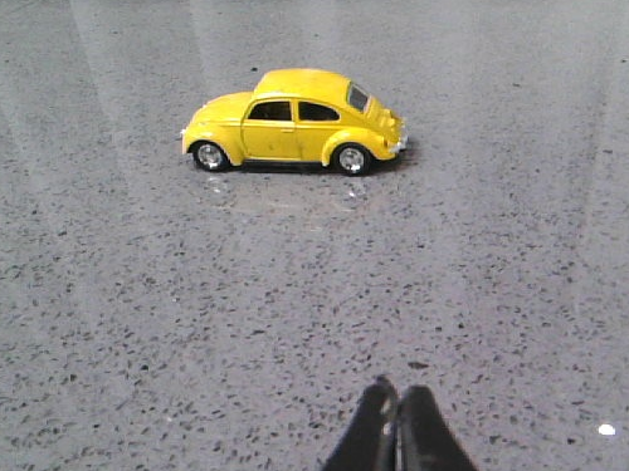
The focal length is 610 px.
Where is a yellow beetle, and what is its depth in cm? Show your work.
Position in the image: (306, 116)
Edge pixels: (193, 118), (404, 123)
Span in pixels = sqrt((404 - 193)^2 + (123 - 118)^2) = 211 px
True span ≈ 10.4 cm
Depth = focal length * true span / span in pixels = 610 * 10.4 / 211 = 30.1 cm
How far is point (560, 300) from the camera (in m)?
0.217
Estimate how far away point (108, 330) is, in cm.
21.0
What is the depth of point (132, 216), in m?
0.271
